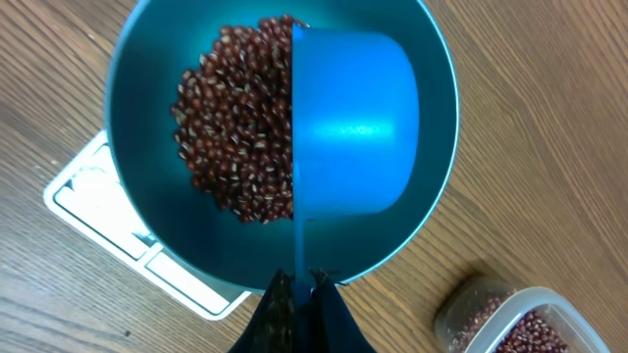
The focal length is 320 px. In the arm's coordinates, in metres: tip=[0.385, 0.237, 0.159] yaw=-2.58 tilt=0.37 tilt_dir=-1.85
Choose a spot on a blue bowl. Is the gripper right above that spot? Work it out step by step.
Blue bowl: pixel (238, 251)
Spot straight below the gripper: (262, 199)
Error right in the picture ≈ -0.016 m
Error up in the picture ≈ -0.024 m
Picture right, in the arm's axes = (cos(yaw), sin(yaw)) = (cos(-2.58), sin(-2.58)) = (-0.846, -0.533)
Picture up, in the arm's axes = (-sin(yaw), cos(yaw)) = (0.533, -0.846)
Move = error right × picture right + error up × picture up = -0.016 × (-0.846, -0.533) + (-0.024) × (0.533, -0.846) = (0.001, 0.029) m
Goal = tip + move = (0.385, 0.237) + (0.001, 0.029) = (0.386, 0.266) m
Length of the move = √(0.001² + 0.029²) = 0.029 m
Lined up (within 0.02 m)? 0.029 ≥ 0.02, so no
